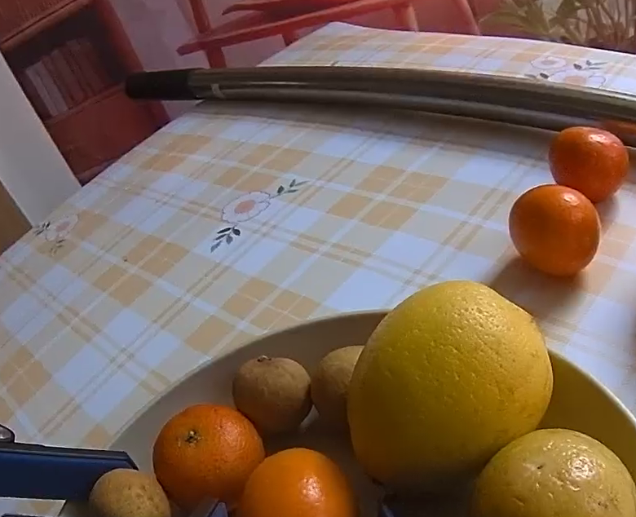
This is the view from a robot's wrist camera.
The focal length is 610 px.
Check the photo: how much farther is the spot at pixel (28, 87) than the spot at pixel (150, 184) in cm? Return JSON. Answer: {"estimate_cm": 48.3}
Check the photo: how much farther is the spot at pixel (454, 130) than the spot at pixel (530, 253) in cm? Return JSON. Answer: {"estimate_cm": 12.8}
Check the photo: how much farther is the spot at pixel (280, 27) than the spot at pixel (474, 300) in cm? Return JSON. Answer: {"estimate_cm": 75.2}
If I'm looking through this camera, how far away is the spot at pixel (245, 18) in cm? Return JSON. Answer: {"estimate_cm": 90.4}
